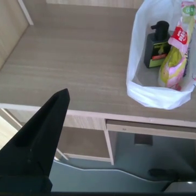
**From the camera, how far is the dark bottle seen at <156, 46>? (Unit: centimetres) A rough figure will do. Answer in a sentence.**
The dark bottle seen at <156, 46> lies at roughly 43 centimetres from the camera.

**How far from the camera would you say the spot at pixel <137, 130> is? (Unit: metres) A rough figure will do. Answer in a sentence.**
The depth of the spot at pixel <137, 130> is 0.53 metres.

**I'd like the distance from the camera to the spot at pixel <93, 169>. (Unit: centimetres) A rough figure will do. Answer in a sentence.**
The depth of the spot at pixel <93, 169> is 102 centimetres.

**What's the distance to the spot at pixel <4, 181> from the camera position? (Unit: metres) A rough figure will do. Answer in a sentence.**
Along the camera's viewing axis, the spot at pixel <4, 181> is 0.07 metres out.

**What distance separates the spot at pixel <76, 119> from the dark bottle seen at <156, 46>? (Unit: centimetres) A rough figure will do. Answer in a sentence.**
Between the spot at pixel <76, 119> and the dark bottle seen at <156, 46>, the distance is 30 centimetres.

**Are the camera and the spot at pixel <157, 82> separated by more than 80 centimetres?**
No.

